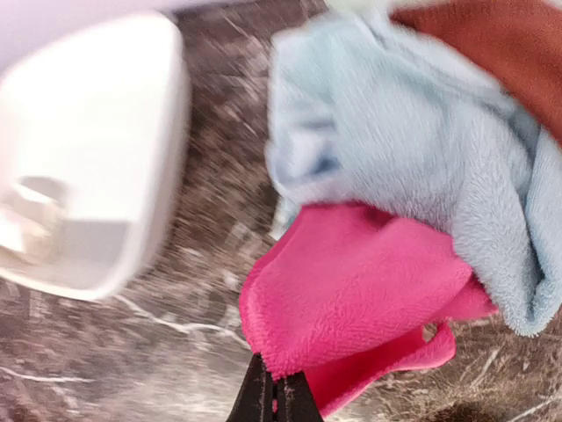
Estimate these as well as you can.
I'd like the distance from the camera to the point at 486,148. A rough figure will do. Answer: Depth: 14 centimeters.
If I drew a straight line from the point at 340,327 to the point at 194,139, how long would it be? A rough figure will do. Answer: The distance is about 22 centimeters.
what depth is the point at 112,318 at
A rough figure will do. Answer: Maybe 26 centimeters.
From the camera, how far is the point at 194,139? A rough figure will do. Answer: The camera is 27 centimeters from the point at 194,139.
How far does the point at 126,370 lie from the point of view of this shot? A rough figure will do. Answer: It's about 25 centimeters away.
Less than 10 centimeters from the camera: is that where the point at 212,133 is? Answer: no
